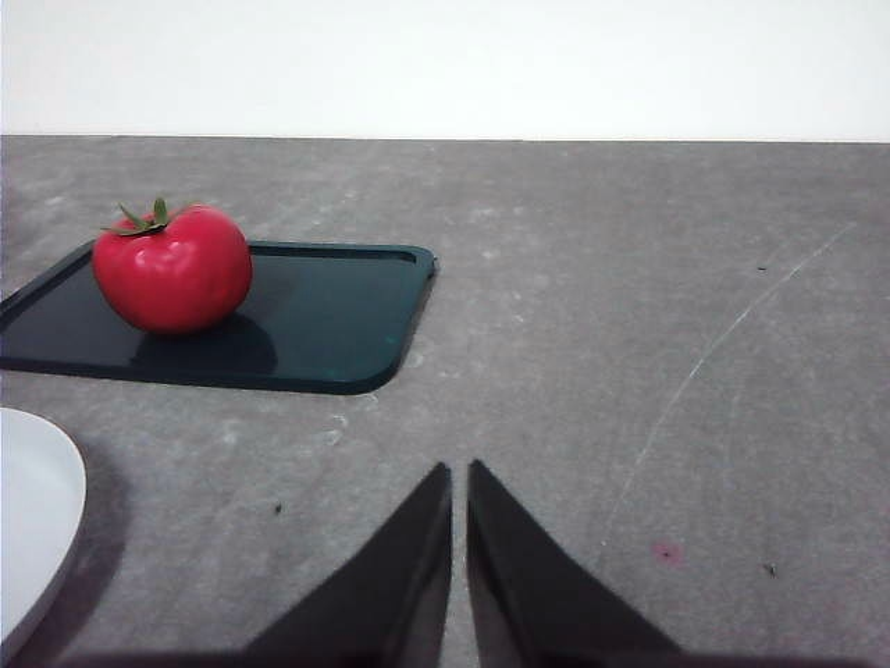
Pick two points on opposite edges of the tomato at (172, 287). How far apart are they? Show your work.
Actual size: about 6.9 cm
Edge pixels: (172, 213), (172, 333)
Apparent size = 333 - 213 = 120 px
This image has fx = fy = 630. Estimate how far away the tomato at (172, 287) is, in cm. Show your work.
Depth = focal length * actual size / apparent size = 630 * 6.9 / 120 = 36.2 cm
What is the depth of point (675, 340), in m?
0.364
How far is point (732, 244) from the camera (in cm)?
46.4
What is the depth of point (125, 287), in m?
0.343
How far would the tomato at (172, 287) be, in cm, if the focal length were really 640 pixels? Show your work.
Depth = focal length * actual size / apparent size = 640 * 6.9 / 120 = 36.8 cm
